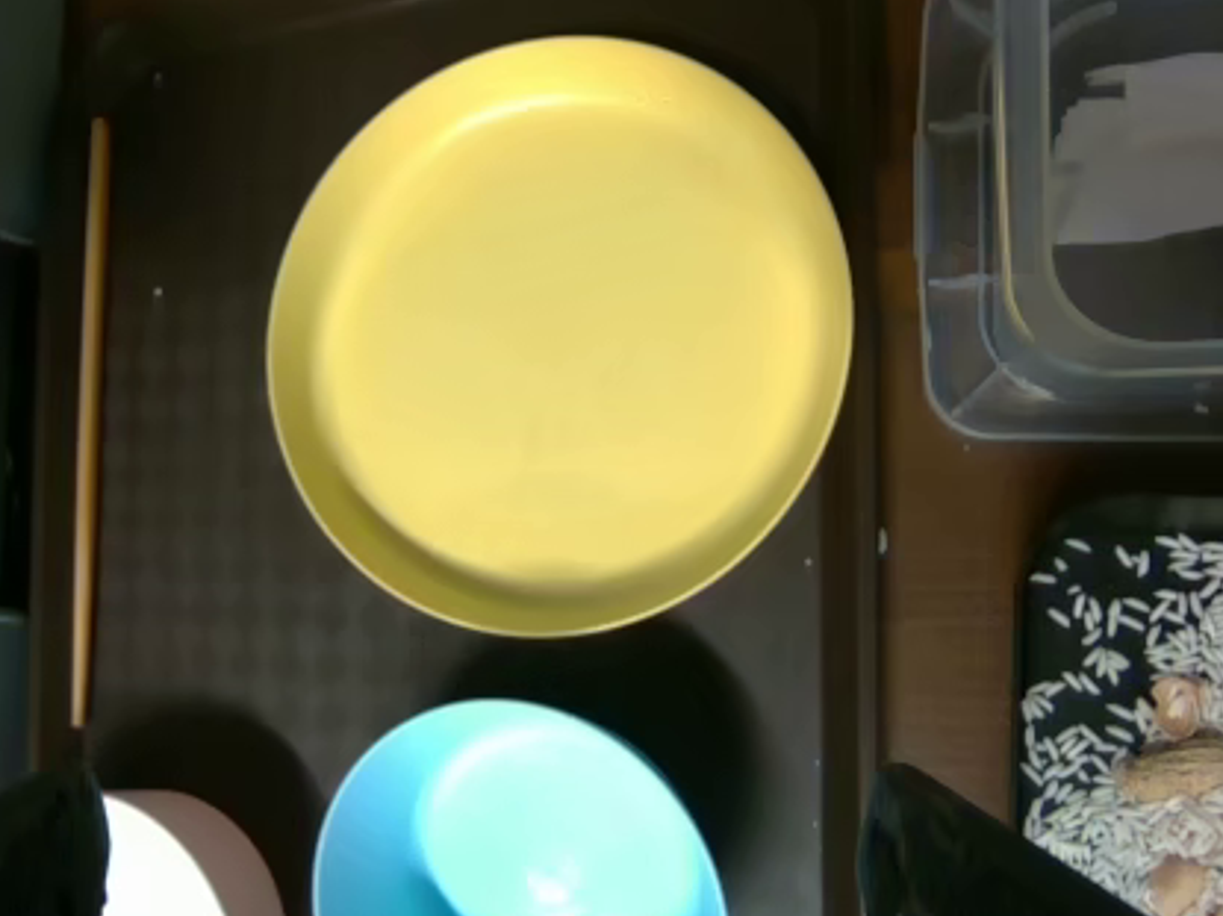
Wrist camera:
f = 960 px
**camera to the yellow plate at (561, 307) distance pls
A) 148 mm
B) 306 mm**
B

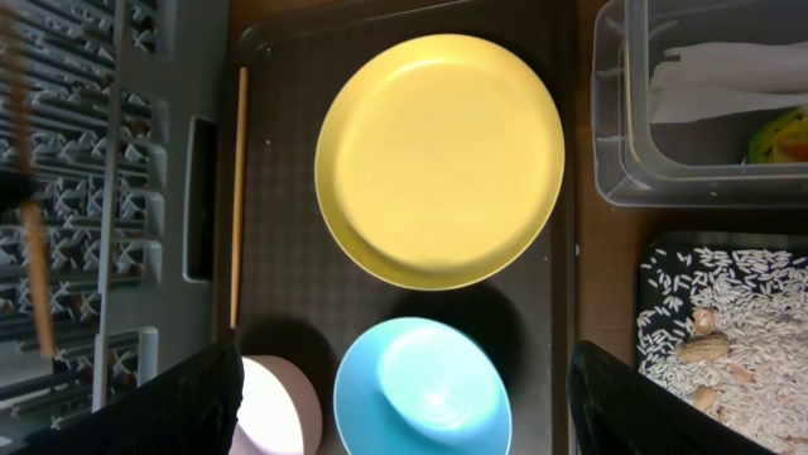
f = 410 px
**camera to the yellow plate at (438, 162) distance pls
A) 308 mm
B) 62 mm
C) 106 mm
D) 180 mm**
A

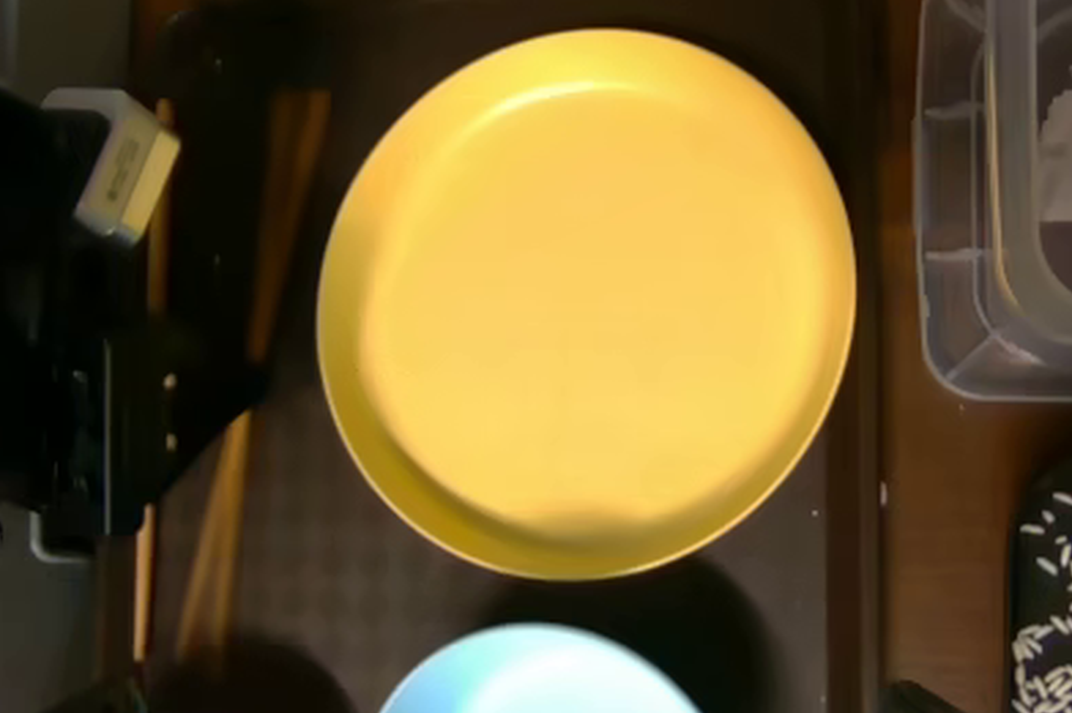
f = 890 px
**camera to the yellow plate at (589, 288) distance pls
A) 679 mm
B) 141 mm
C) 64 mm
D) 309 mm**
D

